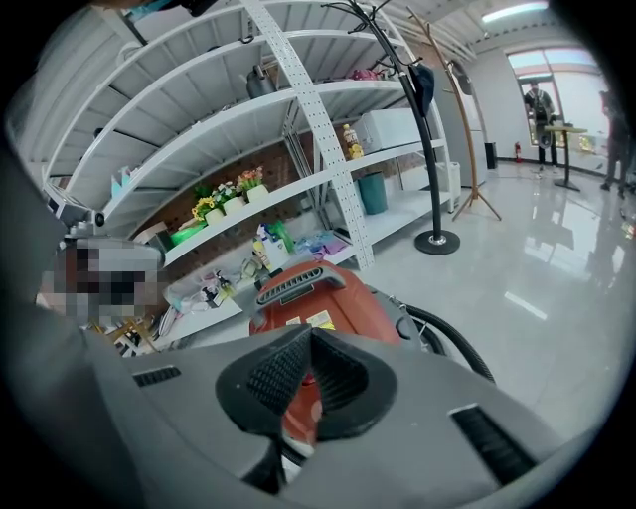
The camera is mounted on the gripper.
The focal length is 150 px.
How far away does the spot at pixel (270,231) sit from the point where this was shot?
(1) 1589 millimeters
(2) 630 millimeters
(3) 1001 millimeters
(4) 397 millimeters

(3) 1001 millimeters

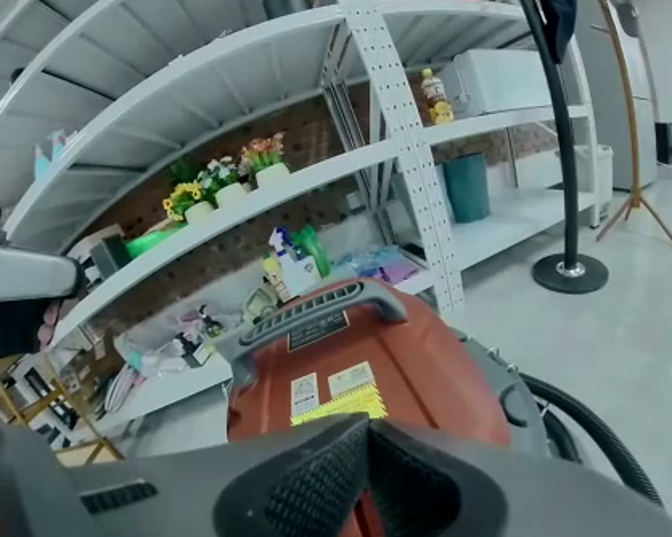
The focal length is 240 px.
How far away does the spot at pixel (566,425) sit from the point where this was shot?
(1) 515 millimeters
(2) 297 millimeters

(2) 297 millimeters

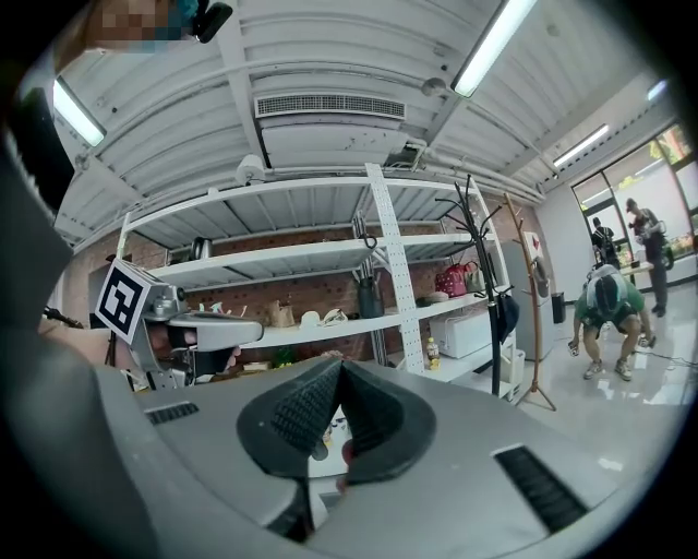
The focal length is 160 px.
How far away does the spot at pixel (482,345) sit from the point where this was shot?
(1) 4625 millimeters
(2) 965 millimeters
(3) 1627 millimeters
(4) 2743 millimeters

(2) 965 millimeters

